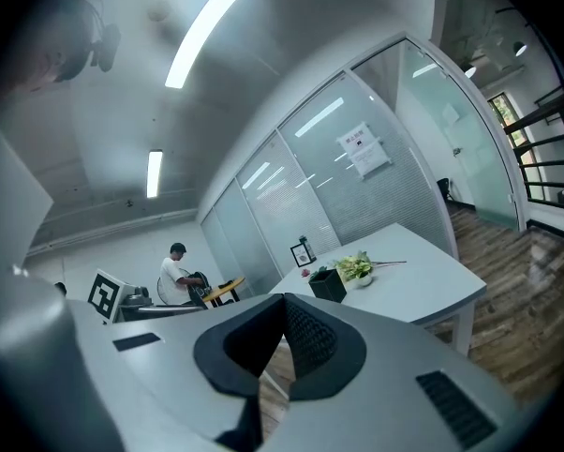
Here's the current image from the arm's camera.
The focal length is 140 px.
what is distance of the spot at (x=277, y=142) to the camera Somewhere near 1.76 m.
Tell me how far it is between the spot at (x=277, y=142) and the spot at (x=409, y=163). 1.57 m
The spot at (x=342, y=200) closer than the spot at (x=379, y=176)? Nope.
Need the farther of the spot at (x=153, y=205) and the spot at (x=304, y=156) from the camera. It's the spot at (x=153, y=205).
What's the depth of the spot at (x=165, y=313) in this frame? Its depth is about 0.15 m.
